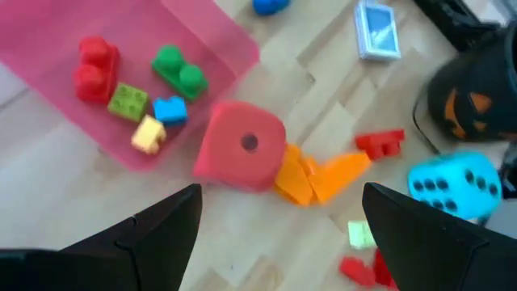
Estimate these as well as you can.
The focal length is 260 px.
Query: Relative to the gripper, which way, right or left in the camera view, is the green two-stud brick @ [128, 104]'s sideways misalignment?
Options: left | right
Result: left
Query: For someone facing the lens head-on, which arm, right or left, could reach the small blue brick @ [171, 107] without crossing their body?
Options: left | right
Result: right
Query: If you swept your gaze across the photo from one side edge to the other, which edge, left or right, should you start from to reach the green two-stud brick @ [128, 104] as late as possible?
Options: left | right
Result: right
